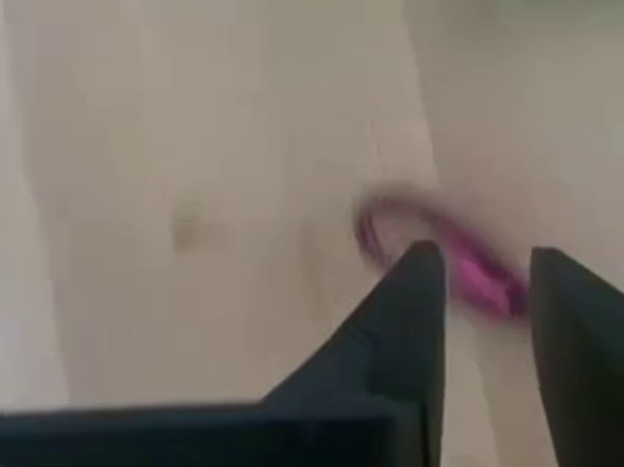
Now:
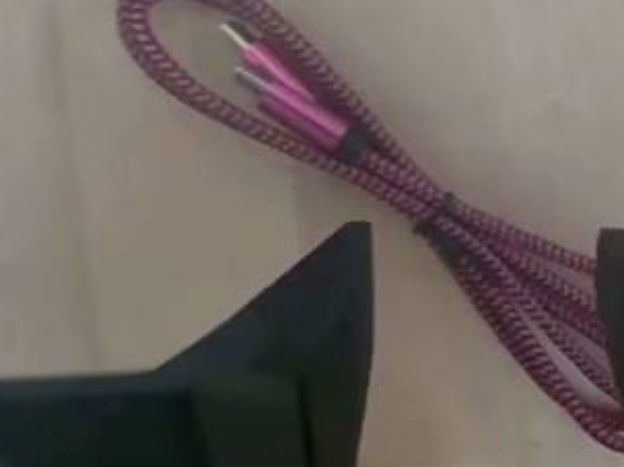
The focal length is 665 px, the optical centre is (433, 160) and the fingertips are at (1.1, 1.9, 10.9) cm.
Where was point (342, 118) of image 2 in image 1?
[503, 279]
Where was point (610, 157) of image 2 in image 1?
out of view
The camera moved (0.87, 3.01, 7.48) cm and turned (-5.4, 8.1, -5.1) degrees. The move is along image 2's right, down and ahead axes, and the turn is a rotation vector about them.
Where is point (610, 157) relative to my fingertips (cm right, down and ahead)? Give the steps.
Same point in image 1: out of view, so can't triangulate
Depth ~ 15.6 cm
Right of the camera = (x - centre x) * depth / focal length = (610 - 433) * 15.6 / 665 = 4.2 cm
Down from the camera = (y - centre y) * depth / focal length = (157 - 160) * 15.6 / 665 = -0.1 cm
From the fingertips = (right, down, depth) - fingertips = (4.2, -0.1, 15.6) - (1.1, 1.9, 10.9) = (3.1, -2.0, 4.7) cm
If I closed now, would that point be between the fingertips? no
